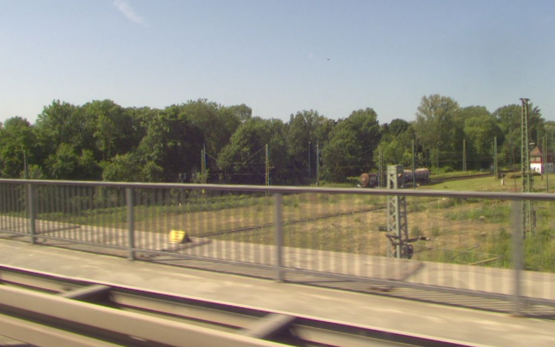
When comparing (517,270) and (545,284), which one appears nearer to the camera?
(545,284)

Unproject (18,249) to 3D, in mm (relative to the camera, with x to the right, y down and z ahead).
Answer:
(-3876, 1094, 7684)

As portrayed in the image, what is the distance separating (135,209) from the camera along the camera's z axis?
6.84 meters

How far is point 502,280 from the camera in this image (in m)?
37.6

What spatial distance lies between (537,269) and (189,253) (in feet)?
130

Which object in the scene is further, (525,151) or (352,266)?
(525,151)

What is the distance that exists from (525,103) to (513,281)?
2188cm

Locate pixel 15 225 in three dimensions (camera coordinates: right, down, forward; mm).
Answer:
(-4319, 822, 8457)

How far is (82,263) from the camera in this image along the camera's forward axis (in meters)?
6.76

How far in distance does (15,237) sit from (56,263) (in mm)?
2706

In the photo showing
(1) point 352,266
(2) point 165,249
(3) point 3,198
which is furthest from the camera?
(1) point 352,266

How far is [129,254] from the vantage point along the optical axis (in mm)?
7291

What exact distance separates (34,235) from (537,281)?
125 feet

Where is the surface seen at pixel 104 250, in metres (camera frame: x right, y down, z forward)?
(-2.53, 1.08, 7.51)

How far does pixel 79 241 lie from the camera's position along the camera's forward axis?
24.5ft

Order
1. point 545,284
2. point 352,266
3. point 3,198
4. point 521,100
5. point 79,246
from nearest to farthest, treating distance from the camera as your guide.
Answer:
point 79,246 < point 3,198 < point 545,284 < point 352,266 < point 521,100

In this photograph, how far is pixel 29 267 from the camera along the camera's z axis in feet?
21.6

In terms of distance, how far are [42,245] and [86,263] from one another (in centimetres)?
174

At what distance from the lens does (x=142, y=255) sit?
7.11 m

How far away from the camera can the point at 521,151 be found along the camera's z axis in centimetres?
5230

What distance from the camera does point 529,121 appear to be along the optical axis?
171 feet

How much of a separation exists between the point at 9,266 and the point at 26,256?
72 centimetres
